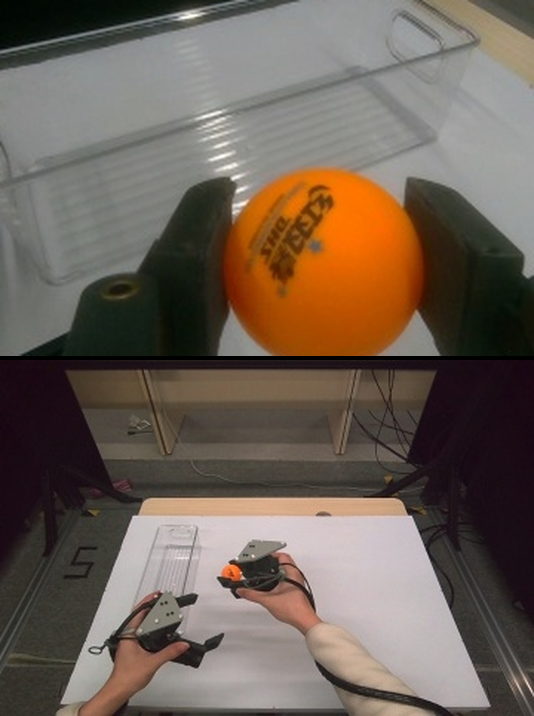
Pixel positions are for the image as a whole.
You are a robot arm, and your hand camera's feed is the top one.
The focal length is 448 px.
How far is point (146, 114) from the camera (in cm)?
28.9
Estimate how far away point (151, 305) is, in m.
0.063
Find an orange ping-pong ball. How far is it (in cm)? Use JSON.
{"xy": [321, 266], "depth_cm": 7.4}
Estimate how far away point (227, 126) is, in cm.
20.2
